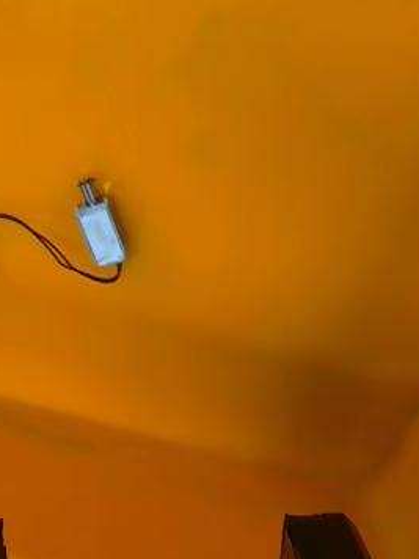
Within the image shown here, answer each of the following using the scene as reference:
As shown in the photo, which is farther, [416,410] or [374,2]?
[416,410]

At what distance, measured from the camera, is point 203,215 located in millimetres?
207

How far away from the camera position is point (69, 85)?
18.5 cm

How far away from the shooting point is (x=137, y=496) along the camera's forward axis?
0.22 metres

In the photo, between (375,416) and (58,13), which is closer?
(58,13)

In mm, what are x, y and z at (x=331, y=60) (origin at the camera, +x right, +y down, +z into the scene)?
(37, -66, 187)

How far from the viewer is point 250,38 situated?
182 millimetres

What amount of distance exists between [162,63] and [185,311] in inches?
3.41

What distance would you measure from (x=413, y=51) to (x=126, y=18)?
0.09 m

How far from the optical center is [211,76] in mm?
186

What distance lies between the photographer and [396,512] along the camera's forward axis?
0.25m

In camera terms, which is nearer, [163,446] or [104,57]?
[104,57]

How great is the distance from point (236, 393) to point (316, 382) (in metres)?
0.03

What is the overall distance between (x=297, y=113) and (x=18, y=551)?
16.1cm

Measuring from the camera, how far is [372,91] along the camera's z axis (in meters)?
0.19

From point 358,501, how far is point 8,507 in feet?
0.46

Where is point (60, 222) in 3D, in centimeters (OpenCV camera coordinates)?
(-5.0, -1.9, 20.5)

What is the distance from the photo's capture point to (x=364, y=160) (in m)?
0.20

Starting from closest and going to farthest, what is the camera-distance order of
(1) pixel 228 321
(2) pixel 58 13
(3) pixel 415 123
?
(2) pixel 58 13
(3) pixel 415 123
(1) pixel 228 321

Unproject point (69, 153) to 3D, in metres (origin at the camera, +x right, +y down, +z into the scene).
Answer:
(-0.045, -0.041, 0.194)

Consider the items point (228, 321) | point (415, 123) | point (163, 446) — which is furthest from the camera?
point (163, 446)

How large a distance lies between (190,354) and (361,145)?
0.10 meters

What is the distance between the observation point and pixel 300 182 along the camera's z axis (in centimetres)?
20.4
